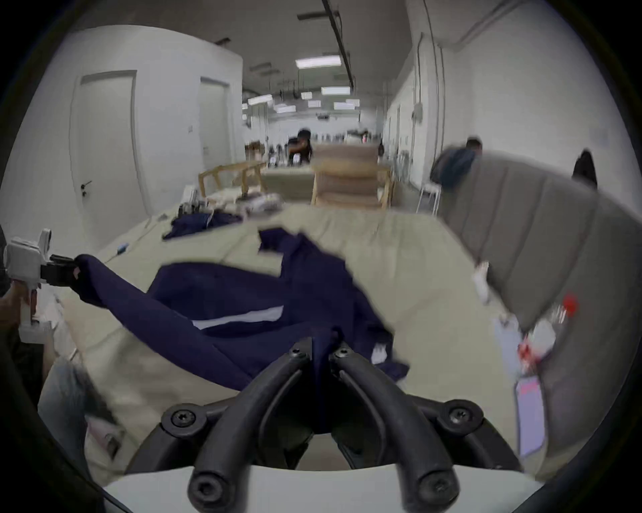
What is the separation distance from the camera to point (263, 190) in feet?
4.995

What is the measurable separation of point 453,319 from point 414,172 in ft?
13.234

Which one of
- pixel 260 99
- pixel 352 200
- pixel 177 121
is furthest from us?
pixel 260 99

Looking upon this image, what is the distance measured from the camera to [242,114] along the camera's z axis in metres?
2.974

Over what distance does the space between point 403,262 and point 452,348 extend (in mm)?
294

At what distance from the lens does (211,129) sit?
2389 mm

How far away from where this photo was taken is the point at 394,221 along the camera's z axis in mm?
797

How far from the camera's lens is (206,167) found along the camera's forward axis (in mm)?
2552

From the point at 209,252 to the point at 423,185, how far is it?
3614mm

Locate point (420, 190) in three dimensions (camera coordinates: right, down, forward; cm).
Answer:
(187.4, -126.1, 315.3)

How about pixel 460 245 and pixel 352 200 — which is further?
pixel 352 200

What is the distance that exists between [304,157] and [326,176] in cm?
220.4

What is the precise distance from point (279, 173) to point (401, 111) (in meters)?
4.818

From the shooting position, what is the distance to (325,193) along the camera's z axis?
4.133 ft

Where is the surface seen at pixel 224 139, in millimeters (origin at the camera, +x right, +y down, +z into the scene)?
(-1783, -2181, 2784)

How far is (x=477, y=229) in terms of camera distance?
492 millimetres

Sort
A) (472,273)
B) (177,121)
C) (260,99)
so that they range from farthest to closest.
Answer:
(260,99)
(177,121)
(472,273)

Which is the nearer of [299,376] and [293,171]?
[299,376]

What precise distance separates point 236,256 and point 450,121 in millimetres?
3813

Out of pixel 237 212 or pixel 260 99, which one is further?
pixel 260 99

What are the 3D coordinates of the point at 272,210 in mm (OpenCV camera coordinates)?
(-239, -226, 889)

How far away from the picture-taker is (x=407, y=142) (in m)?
3.835

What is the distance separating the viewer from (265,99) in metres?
5.566
